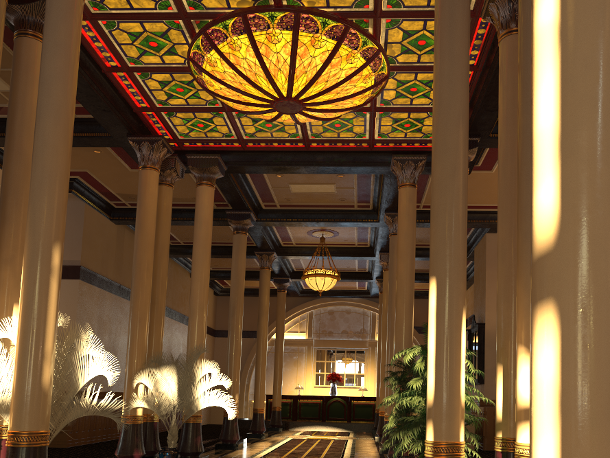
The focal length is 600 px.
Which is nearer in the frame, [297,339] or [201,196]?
[201,196]

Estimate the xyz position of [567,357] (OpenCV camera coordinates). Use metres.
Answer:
(0.90, 0.43, 1.95)

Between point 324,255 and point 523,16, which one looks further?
point 324,255

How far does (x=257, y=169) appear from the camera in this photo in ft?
41.6

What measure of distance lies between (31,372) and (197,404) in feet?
17.6

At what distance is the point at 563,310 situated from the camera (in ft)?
6.58

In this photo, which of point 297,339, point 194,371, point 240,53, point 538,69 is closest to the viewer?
point 538,69

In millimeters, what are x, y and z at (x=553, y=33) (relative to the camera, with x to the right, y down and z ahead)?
(904, -707, 2319)

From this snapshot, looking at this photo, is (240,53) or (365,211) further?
(365,211)

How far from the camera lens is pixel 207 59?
352 inches

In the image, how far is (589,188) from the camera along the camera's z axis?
209 centimetres

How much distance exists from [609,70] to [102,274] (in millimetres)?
15279

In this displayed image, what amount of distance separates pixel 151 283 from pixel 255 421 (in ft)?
28.3

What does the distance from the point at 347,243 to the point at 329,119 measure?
9181 millimetres

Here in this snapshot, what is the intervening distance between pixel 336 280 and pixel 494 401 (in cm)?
573

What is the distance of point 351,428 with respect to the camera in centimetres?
2214

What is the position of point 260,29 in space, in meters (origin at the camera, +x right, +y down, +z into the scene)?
(-0.59, -2.49, 8.29)

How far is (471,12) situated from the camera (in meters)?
8.06

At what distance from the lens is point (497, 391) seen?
6.02 metres

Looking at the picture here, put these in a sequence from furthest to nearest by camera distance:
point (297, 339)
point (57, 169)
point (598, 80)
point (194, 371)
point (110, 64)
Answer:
point (297, 339), point (194, 371), point (110, 64), point (57, 169), point (598, 80)

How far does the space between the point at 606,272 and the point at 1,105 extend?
1131cm

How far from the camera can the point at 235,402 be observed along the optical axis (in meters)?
14.2

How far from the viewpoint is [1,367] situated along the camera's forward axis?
6340 mm
